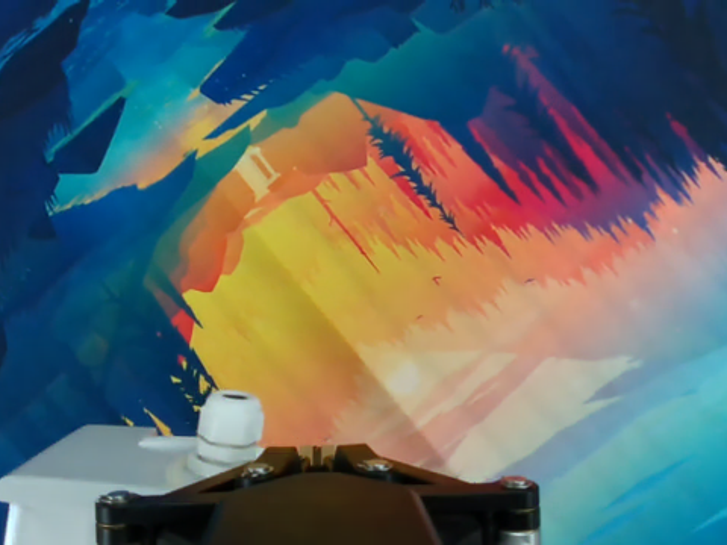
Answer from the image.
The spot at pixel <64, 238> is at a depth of 50.6 cm.
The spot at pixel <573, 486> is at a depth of 51.8 cm.
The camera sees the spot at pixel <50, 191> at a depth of 50.4 cm.
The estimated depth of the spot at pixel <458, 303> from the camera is 51.0 cm.
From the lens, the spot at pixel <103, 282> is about 50.8 cm away.
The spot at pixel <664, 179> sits 50.7 cm from the camera.
